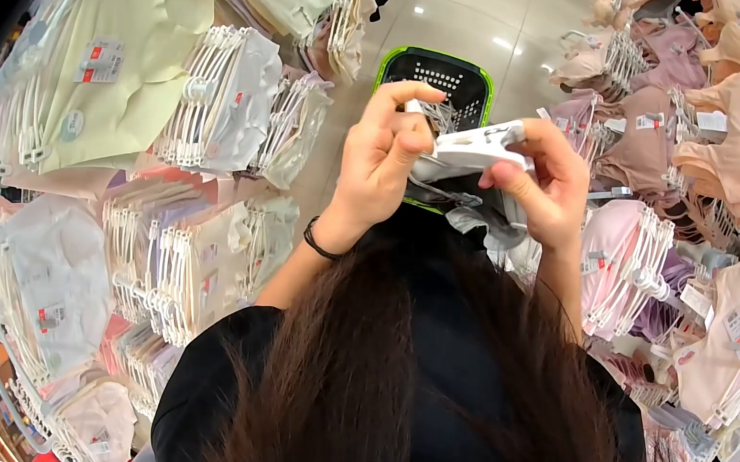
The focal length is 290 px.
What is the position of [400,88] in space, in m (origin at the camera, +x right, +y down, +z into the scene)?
(0.018, -0.094, 0.176)

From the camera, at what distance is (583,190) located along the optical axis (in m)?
0.163

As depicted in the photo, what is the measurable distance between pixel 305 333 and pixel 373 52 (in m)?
1.497

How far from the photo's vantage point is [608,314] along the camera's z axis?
0.426 m

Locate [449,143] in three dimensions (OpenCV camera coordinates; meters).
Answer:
(0.052, -0.059, 0.185)

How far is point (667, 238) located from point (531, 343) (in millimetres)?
562

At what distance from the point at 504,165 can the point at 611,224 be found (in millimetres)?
524

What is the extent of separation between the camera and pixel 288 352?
146 mm

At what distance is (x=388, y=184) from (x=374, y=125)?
4.1cm

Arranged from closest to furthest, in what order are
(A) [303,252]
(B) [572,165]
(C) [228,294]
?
(B) [572,165] < (A) [303,252] < (C) [228,294]

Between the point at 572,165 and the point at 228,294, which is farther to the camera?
the point at 228,294

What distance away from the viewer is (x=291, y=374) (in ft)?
0.442

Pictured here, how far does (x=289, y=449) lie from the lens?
100 mm

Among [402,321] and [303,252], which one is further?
[303,252]

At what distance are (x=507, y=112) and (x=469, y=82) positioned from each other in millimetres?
359

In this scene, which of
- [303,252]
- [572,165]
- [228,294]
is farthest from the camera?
[228,294]

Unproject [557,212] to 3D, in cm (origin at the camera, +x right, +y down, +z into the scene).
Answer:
(12.4, -1.5, 16.7)

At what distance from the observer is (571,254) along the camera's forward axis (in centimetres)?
20.1

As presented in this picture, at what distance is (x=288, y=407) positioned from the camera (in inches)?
4.68

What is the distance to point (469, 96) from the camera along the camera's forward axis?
94.5 cm

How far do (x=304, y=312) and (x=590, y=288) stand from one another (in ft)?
1.943

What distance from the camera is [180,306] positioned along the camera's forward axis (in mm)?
494
